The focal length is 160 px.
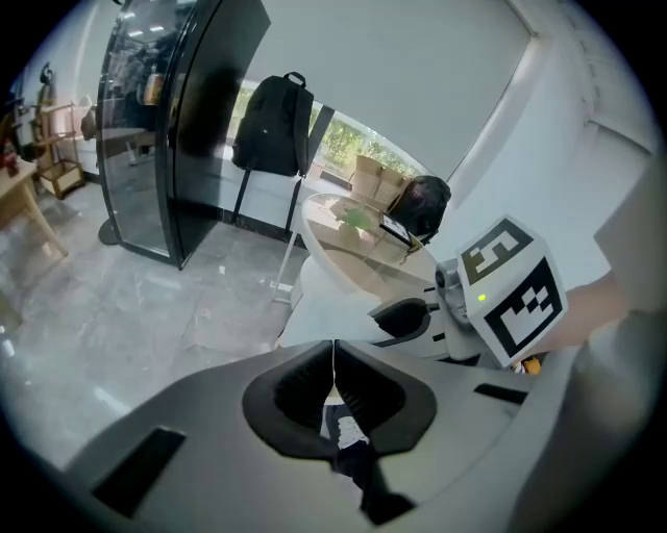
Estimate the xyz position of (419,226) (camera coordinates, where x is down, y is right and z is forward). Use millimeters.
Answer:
(-247, 547, 929)

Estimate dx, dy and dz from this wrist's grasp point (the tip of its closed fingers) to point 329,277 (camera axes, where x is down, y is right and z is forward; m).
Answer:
(-0.027, -0.017, 0.210)

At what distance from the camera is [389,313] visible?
0.175 m

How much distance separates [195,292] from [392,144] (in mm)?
1376

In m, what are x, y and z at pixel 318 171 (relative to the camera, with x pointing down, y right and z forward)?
(-0.544, -0.093, 0.834)

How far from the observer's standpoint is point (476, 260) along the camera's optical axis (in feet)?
0.312

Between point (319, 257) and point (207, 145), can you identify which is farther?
point (207, 145)

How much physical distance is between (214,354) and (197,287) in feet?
1.026

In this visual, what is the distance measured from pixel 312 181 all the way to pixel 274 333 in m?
0.830

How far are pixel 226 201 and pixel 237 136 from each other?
39.6 centimetres

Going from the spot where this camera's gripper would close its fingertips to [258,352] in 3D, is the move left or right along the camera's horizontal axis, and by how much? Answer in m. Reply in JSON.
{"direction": "left", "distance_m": 0.301}

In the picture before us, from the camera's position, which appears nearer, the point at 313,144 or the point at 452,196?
the point at 313,144

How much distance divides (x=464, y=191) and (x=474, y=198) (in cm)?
9.1

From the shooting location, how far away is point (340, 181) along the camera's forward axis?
1.085 m

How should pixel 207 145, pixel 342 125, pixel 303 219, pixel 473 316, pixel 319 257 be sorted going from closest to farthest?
pixel 473 316 → pixel 319 257 → pixel 303 219 → pixel 207 145 → pixel 342 125

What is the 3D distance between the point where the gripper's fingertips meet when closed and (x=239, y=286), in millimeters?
740

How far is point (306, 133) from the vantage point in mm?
698

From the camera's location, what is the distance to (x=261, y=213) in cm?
89.2

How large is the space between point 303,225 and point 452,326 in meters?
0.345

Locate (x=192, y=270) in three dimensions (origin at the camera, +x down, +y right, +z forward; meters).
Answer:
(0.026, -0.687, 0.612)

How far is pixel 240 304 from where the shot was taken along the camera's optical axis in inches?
24.81

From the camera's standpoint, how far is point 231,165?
2.217 feet

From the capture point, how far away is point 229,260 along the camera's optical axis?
75.6cm

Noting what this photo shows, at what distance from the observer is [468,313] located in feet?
0.240

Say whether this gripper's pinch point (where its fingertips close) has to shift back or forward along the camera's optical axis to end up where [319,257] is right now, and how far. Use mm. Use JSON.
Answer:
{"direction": "forward", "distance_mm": 215}

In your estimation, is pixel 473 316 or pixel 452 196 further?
pixel 452 196

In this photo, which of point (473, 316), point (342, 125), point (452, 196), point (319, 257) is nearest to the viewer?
point (473, 316)
